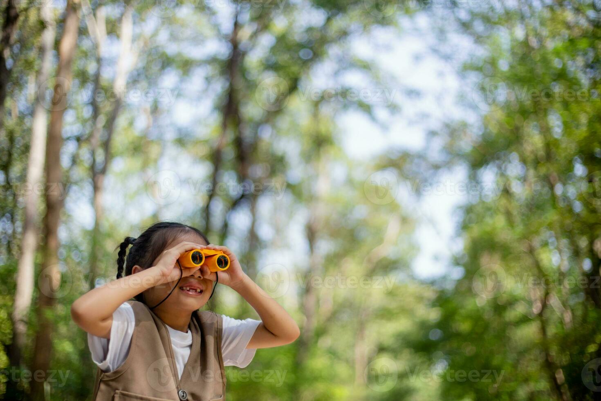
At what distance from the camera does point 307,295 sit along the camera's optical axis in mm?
12500

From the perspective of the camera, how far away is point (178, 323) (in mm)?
1551

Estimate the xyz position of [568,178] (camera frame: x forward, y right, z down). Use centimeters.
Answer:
(622, 298, -25)

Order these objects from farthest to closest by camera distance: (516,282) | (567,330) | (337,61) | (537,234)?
(337,61), (516,282), (537,234), (567,330)

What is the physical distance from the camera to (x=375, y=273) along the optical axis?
699 inches

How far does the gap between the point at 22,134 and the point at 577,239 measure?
19.7 ft

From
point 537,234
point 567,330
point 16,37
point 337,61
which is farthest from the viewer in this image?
point 337,61

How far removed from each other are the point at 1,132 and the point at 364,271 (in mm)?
14048

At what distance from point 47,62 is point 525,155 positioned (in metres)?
6.31

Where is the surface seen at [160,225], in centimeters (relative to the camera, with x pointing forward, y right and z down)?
(167, -42, 7)

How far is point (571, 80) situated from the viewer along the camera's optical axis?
588 centimetres

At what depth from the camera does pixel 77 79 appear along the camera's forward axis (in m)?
9.38

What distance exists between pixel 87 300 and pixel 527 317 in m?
7.13

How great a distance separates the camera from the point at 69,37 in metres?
6.54

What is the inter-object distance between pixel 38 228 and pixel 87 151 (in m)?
3.47

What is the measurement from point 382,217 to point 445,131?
22.9ft

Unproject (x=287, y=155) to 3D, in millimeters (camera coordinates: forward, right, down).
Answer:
(13664, -314, -1100)

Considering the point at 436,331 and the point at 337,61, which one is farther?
the point at 337,61

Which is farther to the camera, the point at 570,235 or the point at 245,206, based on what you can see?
the point at 245,206

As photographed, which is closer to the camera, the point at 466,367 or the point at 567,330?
the point at 567,330

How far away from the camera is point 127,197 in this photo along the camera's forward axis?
14.6 m

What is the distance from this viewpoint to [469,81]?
9344mm

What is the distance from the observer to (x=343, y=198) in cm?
1748
